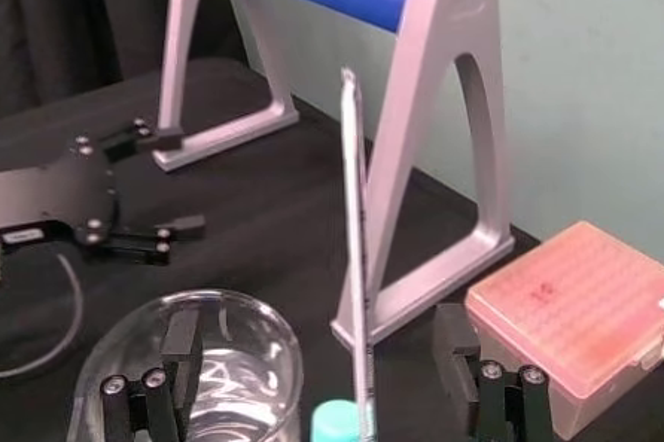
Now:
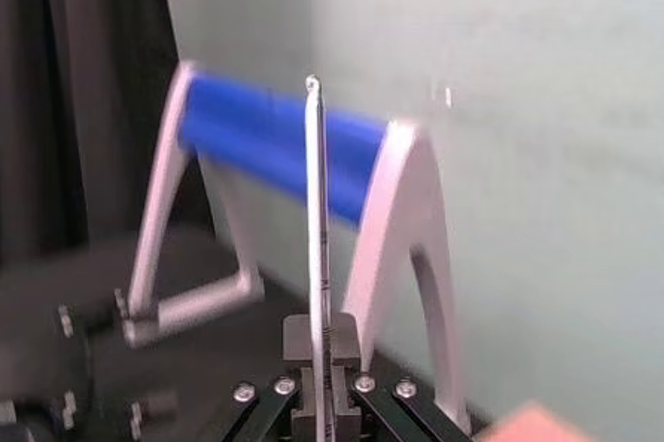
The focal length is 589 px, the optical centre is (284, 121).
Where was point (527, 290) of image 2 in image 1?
[576, 112]
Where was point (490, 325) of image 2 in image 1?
[533, 148]
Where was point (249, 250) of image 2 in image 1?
[280, 71]
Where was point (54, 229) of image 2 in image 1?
[85, 67]
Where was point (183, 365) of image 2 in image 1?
[216, 189]
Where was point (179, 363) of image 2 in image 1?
[212, 188]
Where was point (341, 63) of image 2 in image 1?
out of view
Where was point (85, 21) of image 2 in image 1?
out of view
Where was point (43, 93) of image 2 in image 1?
out of view
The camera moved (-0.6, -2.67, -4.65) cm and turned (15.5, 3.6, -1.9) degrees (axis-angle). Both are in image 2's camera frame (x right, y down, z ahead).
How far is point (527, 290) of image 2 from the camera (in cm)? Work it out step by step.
In image 1: (576, 112)
Lens distortion: small
Corrected for the turn = (576, 112) rotated by (-15.5, -3.6, 1.9) degrees = (538, 282)
Parallax in x = 538 - 527 = 11 px
Pixels from centre = 538 - 284 = 254 px
Depth = (focal length × move right - pixels from centre × move ahead) / parallax = (589 × (-0.6) - 254 × (-4.65)) / 11 = (-353.4 - (-1181.1)) / 11 = 827.7 / 11 = 75.2 cm
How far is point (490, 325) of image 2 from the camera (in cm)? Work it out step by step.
In image 1: (533, 148)
Lens distortion: small
Corrected for the turn = (533, 148) rotated by (-15.5, -3.6, 1.9) degrees = (498, 319)
Parallax in x = 498 - 490 = 8 px, too small to triangulate
Depth by eye ≈ 81.5 cm
